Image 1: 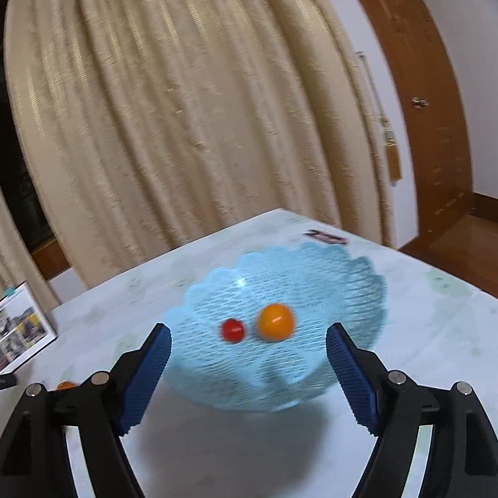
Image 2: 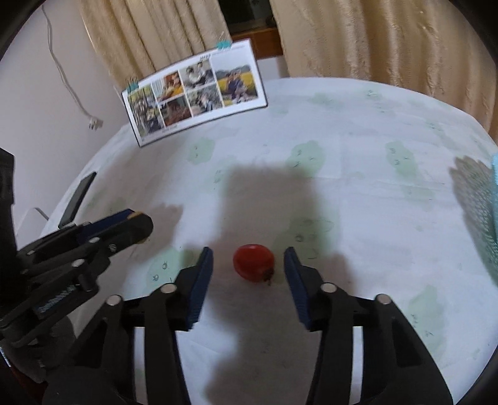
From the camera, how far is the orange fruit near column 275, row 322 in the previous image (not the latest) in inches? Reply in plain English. Roughly 9.4 inches from the viewpoint.
